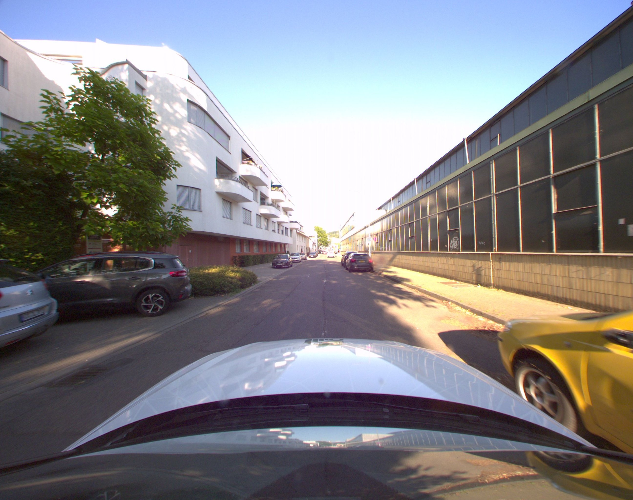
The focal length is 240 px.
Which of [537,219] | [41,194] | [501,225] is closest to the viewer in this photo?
[537,219]

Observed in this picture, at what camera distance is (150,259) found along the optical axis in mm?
6375

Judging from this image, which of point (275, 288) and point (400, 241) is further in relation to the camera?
point (400, 241)

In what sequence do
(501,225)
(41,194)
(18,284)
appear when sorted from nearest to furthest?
(18,284)
(501,225)
(41,194)

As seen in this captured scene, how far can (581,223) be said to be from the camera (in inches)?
206

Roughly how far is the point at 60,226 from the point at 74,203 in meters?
1.01

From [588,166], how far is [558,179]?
63 centimetres

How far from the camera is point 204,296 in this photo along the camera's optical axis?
8754 mm

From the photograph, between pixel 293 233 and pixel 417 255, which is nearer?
pixel 417 255

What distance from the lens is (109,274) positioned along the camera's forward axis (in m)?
5.84

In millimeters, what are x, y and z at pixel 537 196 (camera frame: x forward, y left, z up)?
(6313, -5765, 1371)

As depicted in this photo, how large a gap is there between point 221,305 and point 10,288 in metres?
4.29

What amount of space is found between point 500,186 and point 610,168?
9.67ft

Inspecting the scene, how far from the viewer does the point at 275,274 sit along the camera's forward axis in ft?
56.5

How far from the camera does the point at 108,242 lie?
12266 millimetres

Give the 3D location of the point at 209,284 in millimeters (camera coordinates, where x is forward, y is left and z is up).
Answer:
(8983, 4243, -1336)

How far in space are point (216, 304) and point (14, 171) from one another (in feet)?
26.6

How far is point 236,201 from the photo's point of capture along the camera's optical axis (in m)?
22.3

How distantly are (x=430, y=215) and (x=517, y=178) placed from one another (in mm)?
5744

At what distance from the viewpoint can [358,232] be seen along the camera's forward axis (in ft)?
128

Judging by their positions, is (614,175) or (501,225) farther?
(501,225)

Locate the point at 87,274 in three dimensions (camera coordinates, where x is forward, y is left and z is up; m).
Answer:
(5.76, 5.69, -0.63)

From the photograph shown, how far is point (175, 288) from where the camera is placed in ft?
21.2
